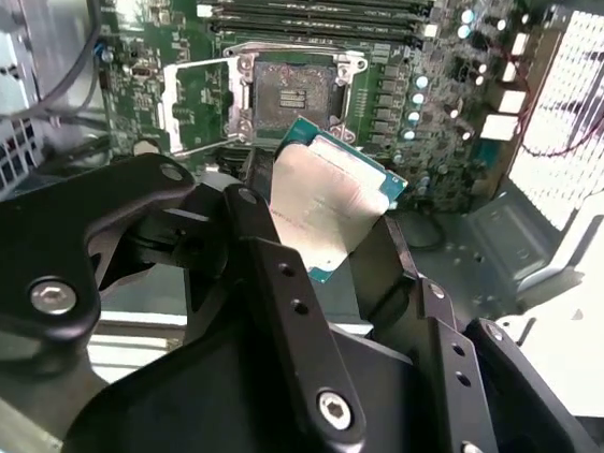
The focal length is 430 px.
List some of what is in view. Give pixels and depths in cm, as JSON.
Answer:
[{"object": "cpu", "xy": [325, 202], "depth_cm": 14.8}]

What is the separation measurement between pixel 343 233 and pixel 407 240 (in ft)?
0.651

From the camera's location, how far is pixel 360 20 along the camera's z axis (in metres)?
0.291

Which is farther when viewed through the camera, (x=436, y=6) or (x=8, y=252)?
(x=436, y=6)

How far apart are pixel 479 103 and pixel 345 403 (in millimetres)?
314

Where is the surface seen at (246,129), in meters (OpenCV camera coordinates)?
(-0.043, -0.074, 0.326)

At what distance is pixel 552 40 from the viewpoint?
27.3 cm

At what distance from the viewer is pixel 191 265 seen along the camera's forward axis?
0.107 metres

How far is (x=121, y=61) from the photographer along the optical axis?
302mm

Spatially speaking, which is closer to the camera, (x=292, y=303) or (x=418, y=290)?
(x=292, y=303)

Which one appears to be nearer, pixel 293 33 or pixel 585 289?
pixel 585 289

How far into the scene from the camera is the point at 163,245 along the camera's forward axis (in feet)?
0.335

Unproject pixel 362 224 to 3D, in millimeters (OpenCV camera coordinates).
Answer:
(22, -1, 154)

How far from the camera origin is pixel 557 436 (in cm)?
8.6

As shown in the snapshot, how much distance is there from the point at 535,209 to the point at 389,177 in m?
0.184

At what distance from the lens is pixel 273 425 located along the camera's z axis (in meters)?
0.062

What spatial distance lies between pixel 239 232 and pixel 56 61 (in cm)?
30.6

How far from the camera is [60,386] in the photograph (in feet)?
0.195
